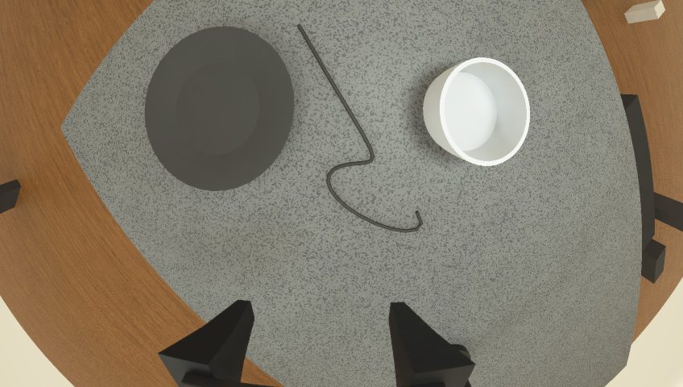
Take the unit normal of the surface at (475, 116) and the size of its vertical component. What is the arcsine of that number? 90 deg
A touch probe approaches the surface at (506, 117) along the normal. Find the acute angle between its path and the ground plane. 4 deg
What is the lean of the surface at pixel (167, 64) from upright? 76 deg
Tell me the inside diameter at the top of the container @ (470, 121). 10.6 cm
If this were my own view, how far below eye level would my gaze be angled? 75 deg
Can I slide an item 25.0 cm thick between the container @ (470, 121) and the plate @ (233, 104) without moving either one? No
